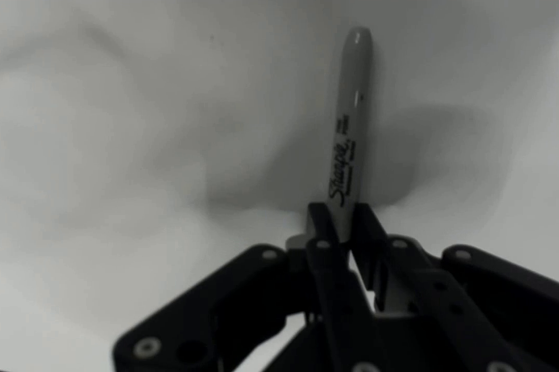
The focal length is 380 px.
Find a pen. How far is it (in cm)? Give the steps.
Position in the image: (350, 142)
Edge pixels: (334, 133), (366, 136)
Apparent span = √((366 − 334)² + (136 − 133)²) = 32 px
True span ≈ 1.3 cm
Depth = focal length × true span ÷ apparent span = 380 × 1.3 ÷ 32 = 15.4 cm
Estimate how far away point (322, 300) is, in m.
0.092
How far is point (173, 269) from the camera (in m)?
0.193
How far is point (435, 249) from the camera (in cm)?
19.4
